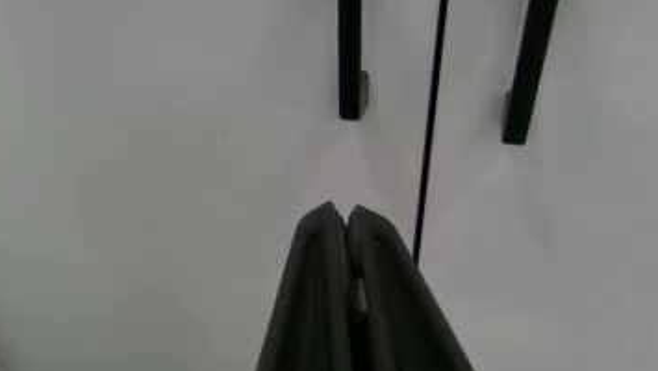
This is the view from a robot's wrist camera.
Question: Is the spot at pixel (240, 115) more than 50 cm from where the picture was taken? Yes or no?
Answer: no

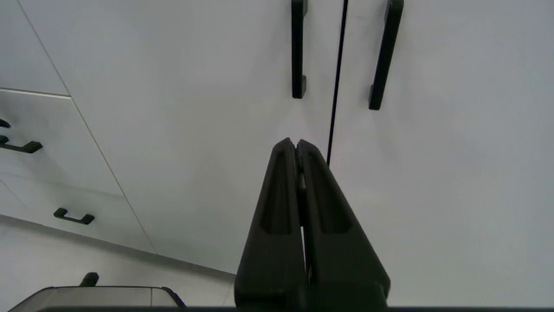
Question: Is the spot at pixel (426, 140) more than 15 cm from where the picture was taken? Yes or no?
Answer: yes

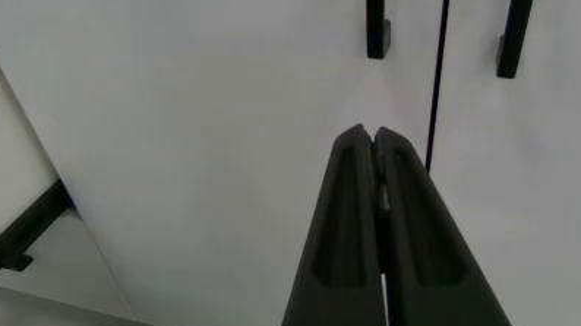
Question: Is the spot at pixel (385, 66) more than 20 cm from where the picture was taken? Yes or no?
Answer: yes

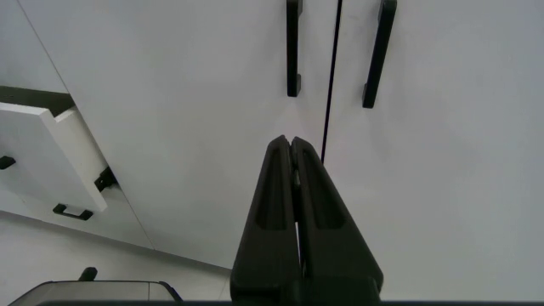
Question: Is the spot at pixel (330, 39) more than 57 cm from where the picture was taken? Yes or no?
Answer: no

